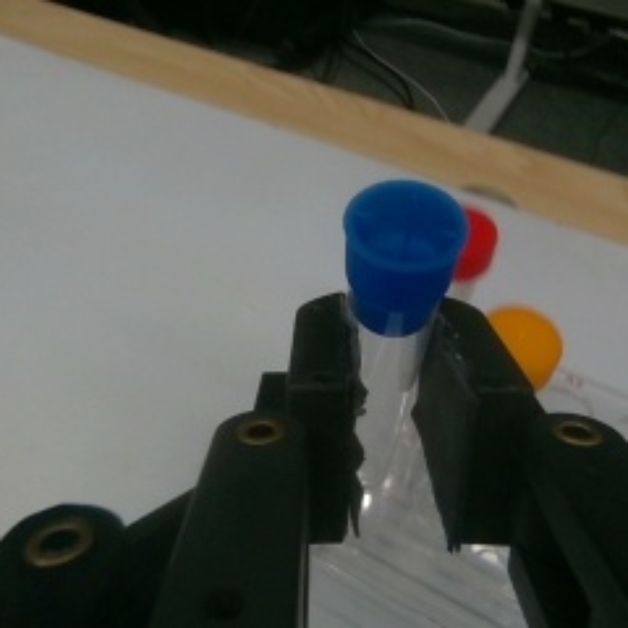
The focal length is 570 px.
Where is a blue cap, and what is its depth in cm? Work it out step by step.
Pixel: (404, 218)
Endpoints: (346, 257), (456, 257)
Apparent size = 456 − 346 = 110 px
Real size ≈ 1.3 cm
Depth = focal length × real size ÷ apparent size = 570 × 1.3 ÷ 110 = 6.7 cm
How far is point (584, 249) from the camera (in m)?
0.330
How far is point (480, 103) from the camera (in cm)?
156.1
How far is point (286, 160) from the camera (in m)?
0.373
